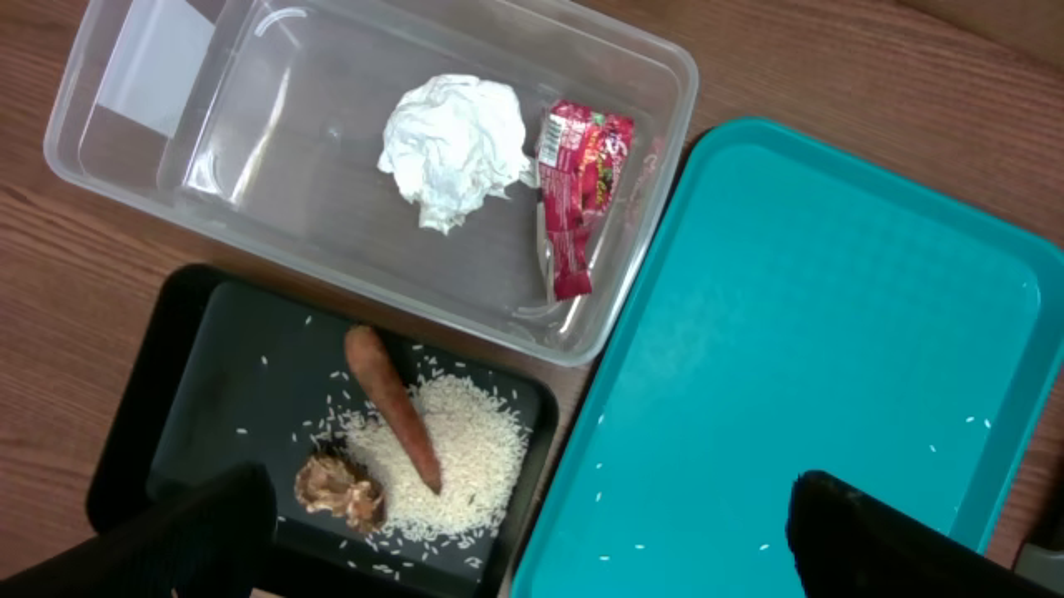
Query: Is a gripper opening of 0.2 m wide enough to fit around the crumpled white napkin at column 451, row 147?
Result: yes
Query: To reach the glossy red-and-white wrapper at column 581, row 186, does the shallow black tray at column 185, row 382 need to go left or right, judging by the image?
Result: right
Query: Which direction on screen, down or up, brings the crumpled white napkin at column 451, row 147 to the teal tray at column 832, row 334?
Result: down
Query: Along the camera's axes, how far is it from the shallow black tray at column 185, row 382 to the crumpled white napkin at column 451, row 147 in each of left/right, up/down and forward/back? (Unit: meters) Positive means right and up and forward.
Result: (0.197, 0.153, -0.048)
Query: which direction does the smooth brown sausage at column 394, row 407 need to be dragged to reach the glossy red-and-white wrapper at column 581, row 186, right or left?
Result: right
